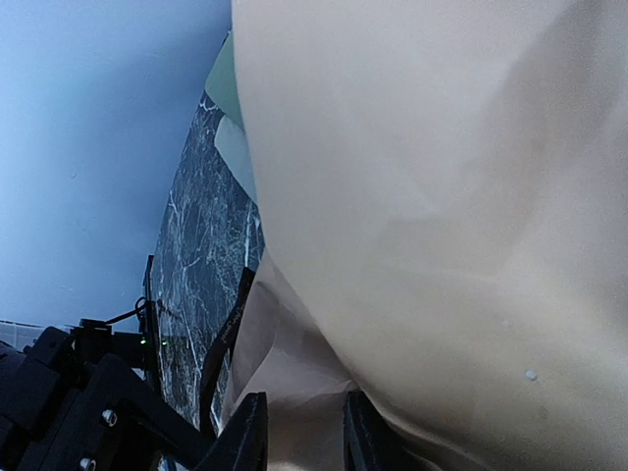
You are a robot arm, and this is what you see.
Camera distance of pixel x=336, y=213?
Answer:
~13.8 cm
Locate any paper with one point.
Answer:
x=422, y=195
